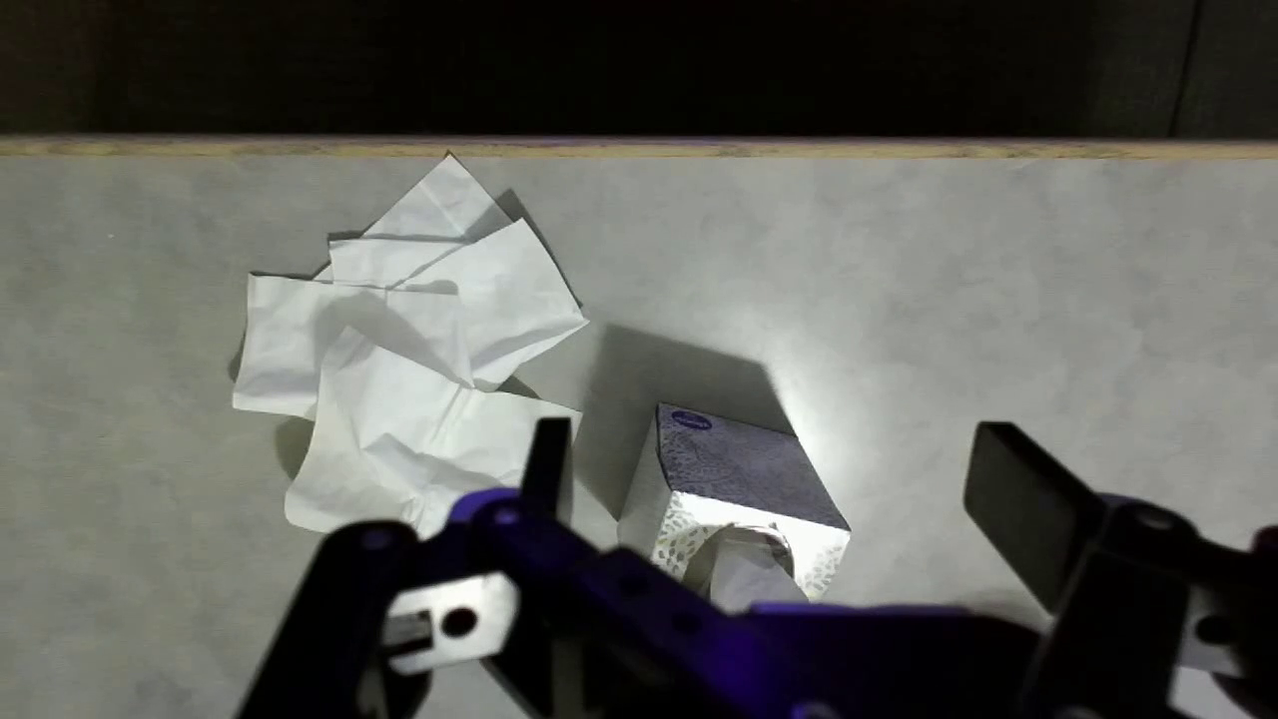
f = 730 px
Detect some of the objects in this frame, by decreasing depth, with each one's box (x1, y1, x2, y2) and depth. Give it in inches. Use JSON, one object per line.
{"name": "white paper tissue", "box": [233, 276, 472, 419], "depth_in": 20.2}
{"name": "white paper tissue", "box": [397, 220, 586, 389], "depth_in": 20.2}
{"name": "white paper tissue", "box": [329, 155, 510, 288], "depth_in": 19.4}
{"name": "white paper tissue", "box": [286, 329, 580, 536], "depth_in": 19.0}
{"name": "silver tissue box", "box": [618, 403, 850, 600], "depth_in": 17.6}
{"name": "white paper tissue", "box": [693, 536, 808, 613], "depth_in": 16.5}

